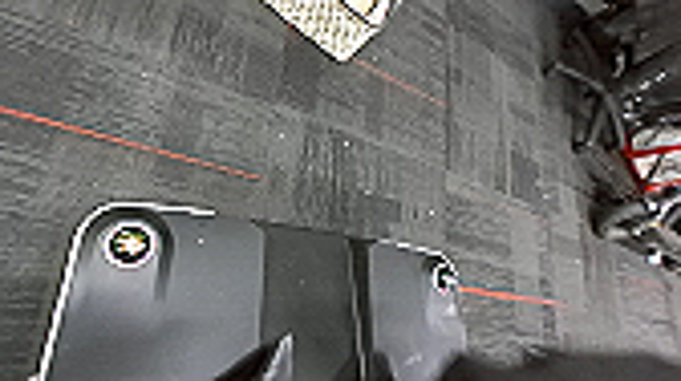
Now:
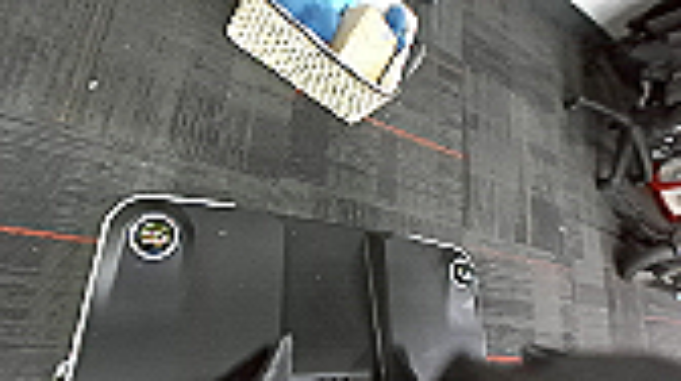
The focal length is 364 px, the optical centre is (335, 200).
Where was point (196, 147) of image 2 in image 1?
[196, 62]
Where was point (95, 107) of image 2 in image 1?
[100, 16]
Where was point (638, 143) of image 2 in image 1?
[611, 111]
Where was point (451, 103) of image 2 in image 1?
[435, 56]
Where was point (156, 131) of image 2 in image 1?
[157, 44]
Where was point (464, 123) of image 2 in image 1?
[447, 76]
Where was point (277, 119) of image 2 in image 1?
[271, 49]
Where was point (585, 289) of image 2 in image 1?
[562, 241]
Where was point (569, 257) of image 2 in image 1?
[546, 209]
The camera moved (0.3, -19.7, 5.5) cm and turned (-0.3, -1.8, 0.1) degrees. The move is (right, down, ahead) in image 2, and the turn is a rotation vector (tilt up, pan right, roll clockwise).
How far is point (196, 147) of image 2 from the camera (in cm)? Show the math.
In image 1: (196, 62)
Lens distortion: small
Corrected for the turn = (196, 62) rotated by (0.3, 1.8, -0.1) degrees = (208, 62)
Disparity in y = 62 - 147 = -85 px
Pixels from centre = 62 - 200 = -138 px
Depth = (focal length · move down - pixels from centre · move ahead) / disparity = (364 · (-19.7) - (-138) · 5.5) / (-85) = (-7170.8 - (-759)) / (-85) = -6411.8 / (-85) = 75.4 cm
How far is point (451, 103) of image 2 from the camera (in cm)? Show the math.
In image 1: (435, 56)
Lens distortion: small
Corrected for the turn = (435, 56) rotated by (0.3, 1.8, -0.1) degrees = (447, 52)
Disparity in y = 52 - 103 = -51 px
Pixels from centre = 52 - 200 = -148 px
Depth = (focal length · move down - pixels from centre · move ahead) / disparity = (364 · (-19.7) - (-148) · 5.5) / (-51) = (-7170.8 - (-814)) / (-51) = -6356.8 / (-51) = 124.6 cm
